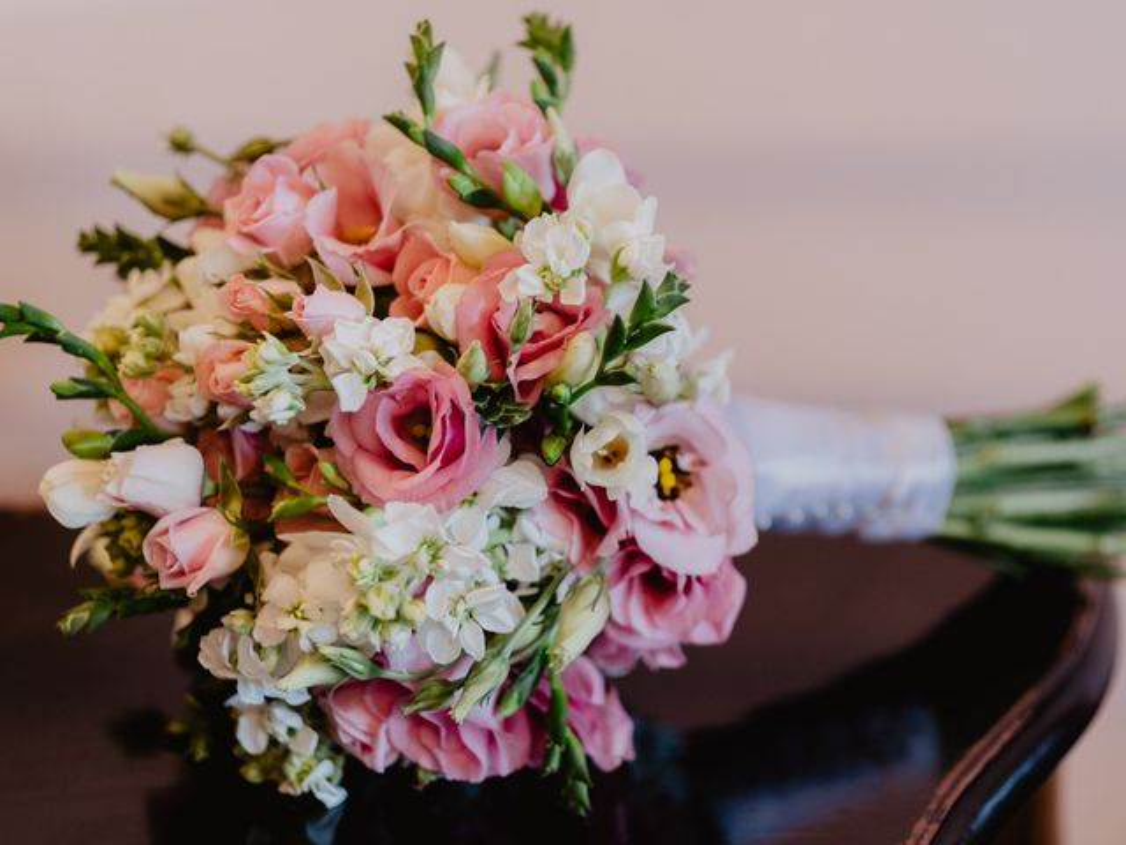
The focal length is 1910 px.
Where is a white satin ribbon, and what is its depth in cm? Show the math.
Pixel: (847, 469)
Edge pixels: (750, 451), (952, 490)
Size in pixels = √((952 - 750)² + (490 - 451)²) = 206 px
Actual size ≈ 9.2 cm
Depth = focal length · actual size / size in pixels = 1910 · 9.2 / 206 = 85.3 cm
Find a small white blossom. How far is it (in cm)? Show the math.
Pixel: (366, 356)
Edge pixels: (331, 381), (412, 323)
Size in pixels = √((412 - 331)² + (381 - 323)²) = 100 px
Actual size ≈ 3.3 cm
Depth = focal length · actual size / size in pixels = 1910 · 3.3 / 100 = 63.0 cm
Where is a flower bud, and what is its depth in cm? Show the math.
Pixel: (581, 618)
Edge pixels: (556, 669), (600, 573)
Size in pixels = √((600 - 556)² + (669 - 573)²) = 106 px
Actual size ≈ 3.8 cm
Depth = focal length · actual size / size in pixels = 1910 · 3.8 / 106 = 68.5 cm
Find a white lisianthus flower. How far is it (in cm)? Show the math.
Pixel: (616, 220)
Edge pixels: (586, 154), (644, 280)
Size in pixels = √((644 - 586)² + (280 - 154)²) = 139 px
Actual size ≈ 4.8 cm
Depth = focal length · actual size / size in pixels = 1910 · 4.8 / 139 = 66.0 cm
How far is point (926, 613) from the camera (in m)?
0.885
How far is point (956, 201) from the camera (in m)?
1.081
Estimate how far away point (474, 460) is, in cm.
63.8
